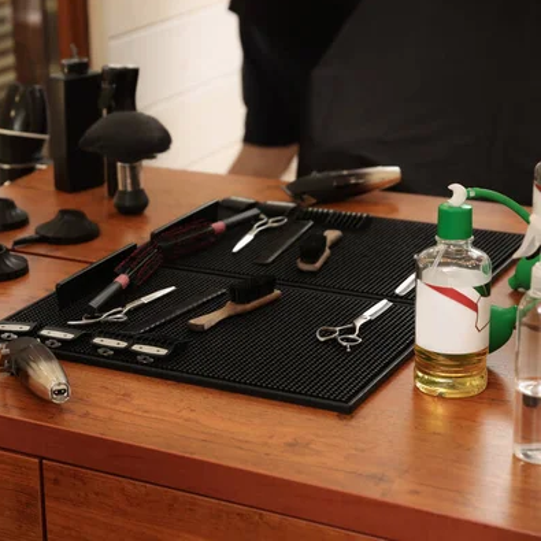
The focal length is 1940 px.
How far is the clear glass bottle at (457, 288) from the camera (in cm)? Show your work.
Edge pixels: (451, 201), (448, 398)
True size across the view ≈ 18.9 cm
Size in the image = √((451 − 448)² + (398 − 201)²) = 197 px
Depth = focal length × true size ÷ size in the image = 1940 × 18.9 ÷ 197 = 186.1 cm
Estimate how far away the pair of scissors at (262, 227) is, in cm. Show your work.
Edge pixels: (231, 250), (287, 217)
True size across the view ≈ 8.1 cm
Size in the image = √((287 − 231)² + (250 − 217)²) = 65 px
Depth = focal length × true size ÷ size in the image = 1940 × 8.1 ÷ 65 = 241.8 cm
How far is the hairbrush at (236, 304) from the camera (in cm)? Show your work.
Edge pixels: (188, 322), (277, 284)
True size across the view ≈ 10.5 cm
Size in the image = √((277 − 188)² + (322 − 284)²) = 97 px
Depth = focal length × true size ÷ size in the image = 1940 × 10.5 ÷ 97 = 210.0 cm
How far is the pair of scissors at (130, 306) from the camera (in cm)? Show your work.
Edge pixels: (71, 325), (177, 288)
True size across the view ≈ 12.1 cm
Size in the image = √((177 − 71)² + (325 − 288)²) = 112 px
Depth = focal length × true size ÷ size in the image = 1940 × 12.1 ÷ 112 = 209.6 cm
